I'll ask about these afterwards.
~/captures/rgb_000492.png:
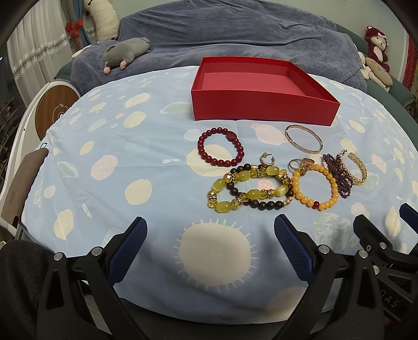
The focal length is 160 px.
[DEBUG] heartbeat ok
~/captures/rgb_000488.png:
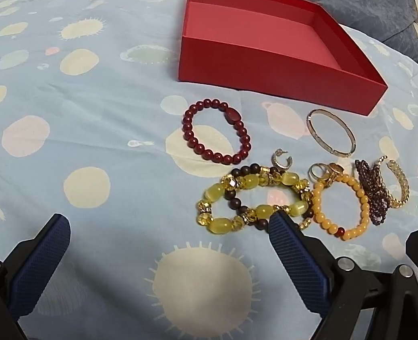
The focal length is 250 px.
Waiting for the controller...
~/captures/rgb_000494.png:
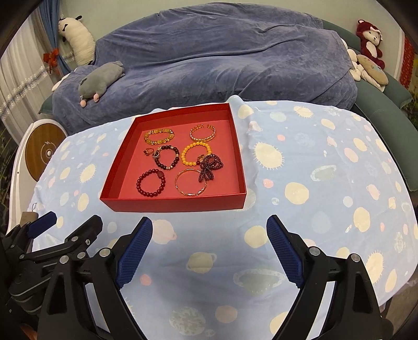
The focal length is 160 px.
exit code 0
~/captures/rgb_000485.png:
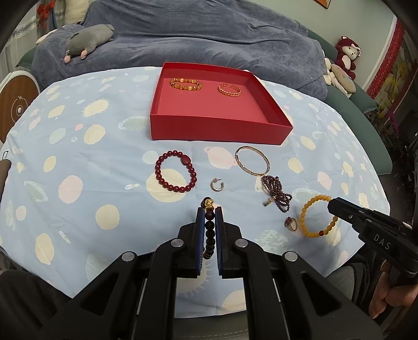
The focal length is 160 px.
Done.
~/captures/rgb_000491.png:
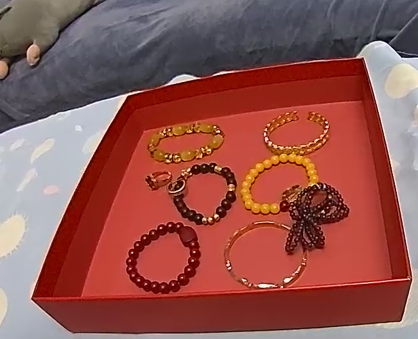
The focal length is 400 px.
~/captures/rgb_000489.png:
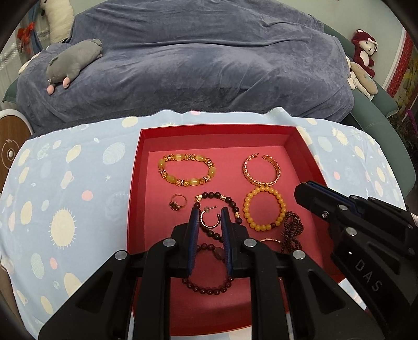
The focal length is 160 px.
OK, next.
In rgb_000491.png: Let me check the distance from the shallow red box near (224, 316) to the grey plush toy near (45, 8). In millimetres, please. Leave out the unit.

1125

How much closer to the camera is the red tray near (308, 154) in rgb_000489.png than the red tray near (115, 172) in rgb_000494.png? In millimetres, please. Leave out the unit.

76

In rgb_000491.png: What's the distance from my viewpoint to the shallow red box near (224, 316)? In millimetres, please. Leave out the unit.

218

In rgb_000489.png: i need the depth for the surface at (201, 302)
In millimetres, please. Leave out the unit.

133

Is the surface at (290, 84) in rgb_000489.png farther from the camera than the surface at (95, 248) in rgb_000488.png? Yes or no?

yes

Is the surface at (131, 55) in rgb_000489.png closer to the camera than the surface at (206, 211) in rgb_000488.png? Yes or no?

no

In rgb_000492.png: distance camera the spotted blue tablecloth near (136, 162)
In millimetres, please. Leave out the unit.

192

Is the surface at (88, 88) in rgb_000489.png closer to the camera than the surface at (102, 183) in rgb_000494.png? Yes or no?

no

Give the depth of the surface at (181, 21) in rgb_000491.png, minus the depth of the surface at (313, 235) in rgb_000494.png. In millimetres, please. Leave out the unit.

700

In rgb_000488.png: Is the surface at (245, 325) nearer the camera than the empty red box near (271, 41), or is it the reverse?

surface at (245, 325)

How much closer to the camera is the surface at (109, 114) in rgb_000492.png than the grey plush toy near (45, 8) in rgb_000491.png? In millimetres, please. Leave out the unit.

753

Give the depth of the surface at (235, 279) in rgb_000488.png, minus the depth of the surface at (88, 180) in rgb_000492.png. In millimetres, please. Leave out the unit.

-33

